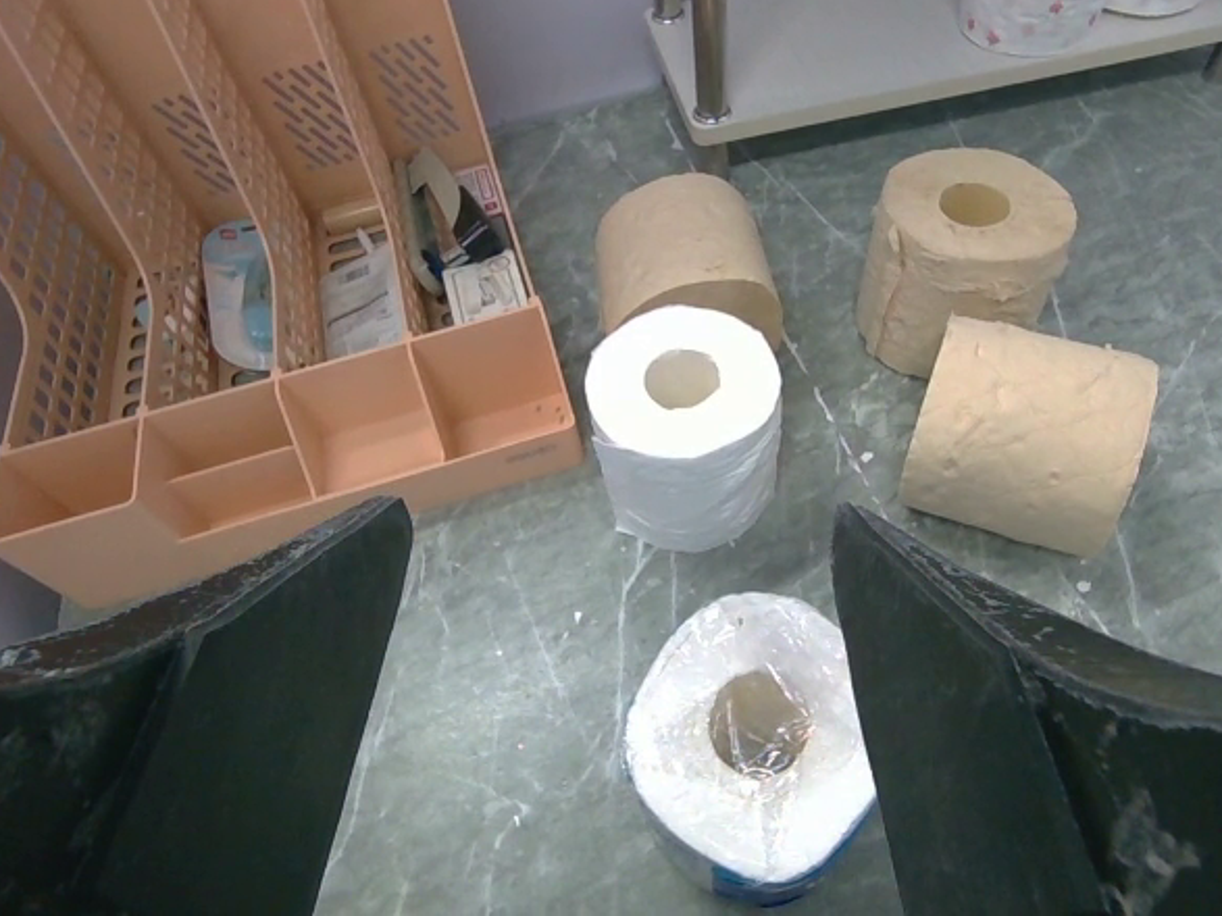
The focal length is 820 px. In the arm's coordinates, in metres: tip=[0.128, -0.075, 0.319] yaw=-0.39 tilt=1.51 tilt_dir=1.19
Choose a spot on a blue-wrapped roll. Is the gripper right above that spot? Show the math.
Blue-wrapped roll: at (760, 767)
Spot straight below the gripper: (692, 785)
Gap right in the picture ≈ 0.026 m
Gap up in the picture ≈ 0.007 m
Picture right, in the arm's axes = (cos(yaw), sin(yaw)) = (cos(-0.39), sin(-0.39)) = (0.925, -0.380)
Picture up, in the arm's axes = (-sin(yaw), cos(yaw)) = (0.380, 0.925)
Move = gap right × picture right + gap up × picture up = 0.026 × (0.925, -0.380) + 0.007 × (0.380, 0.925) = (0.027, -0.003) m
New position = tip + move = (0.128, -0.075) + (0.027, -0.003) = (0.155, -0.078) m
Length of the move = √(0.027² + (-0.003)²) = 0.027 m
Lined up (within 0.02 m)? 0.027 ≥ 0.02, so no
